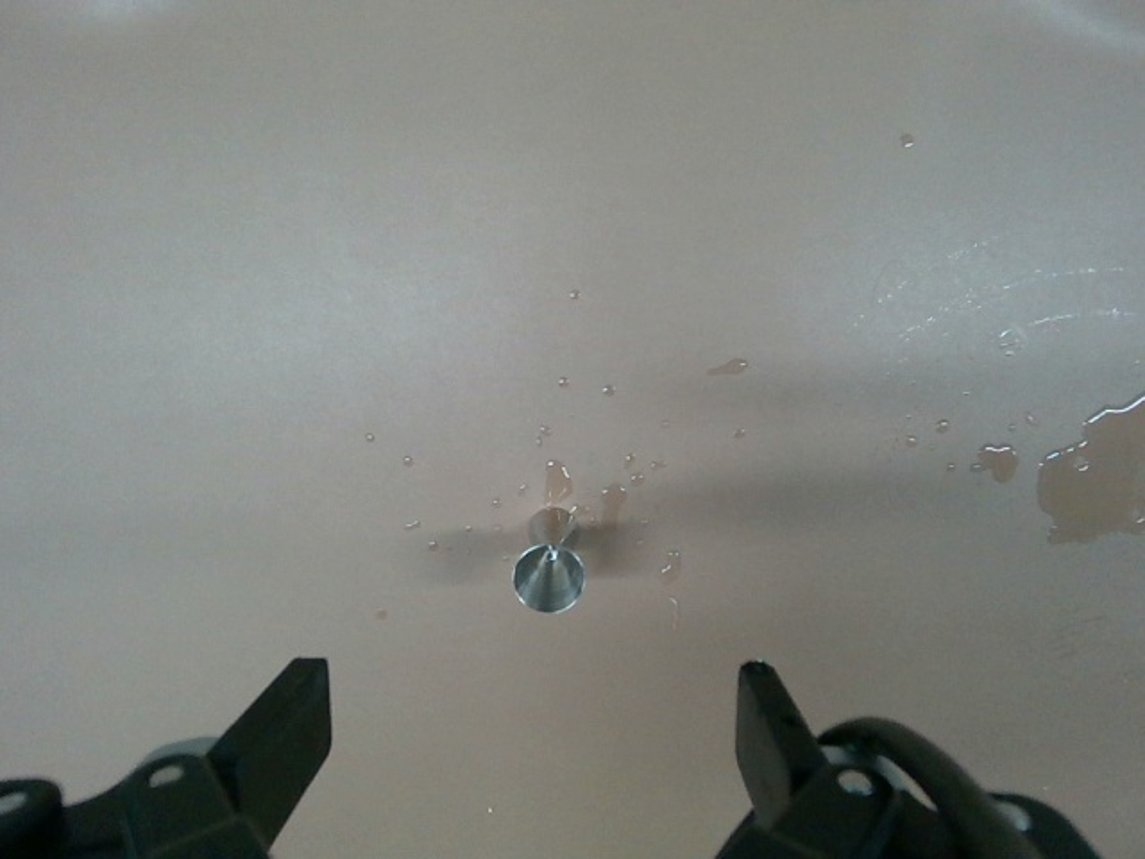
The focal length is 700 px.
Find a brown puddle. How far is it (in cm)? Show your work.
Position in the image: (1092, 469)
Endpoints: (1090, 419), (1090, 539)
Apparent size = 539 - 419 = 120 px
Actual size ≈ 10.1 cm
Depth = focal length * actual size / apparent size = 700 * 10.1 / 120 = 58.9 cm
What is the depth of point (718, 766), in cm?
59.9
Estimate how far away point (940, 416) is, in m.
0.56
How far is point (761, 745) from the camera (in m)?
0.13
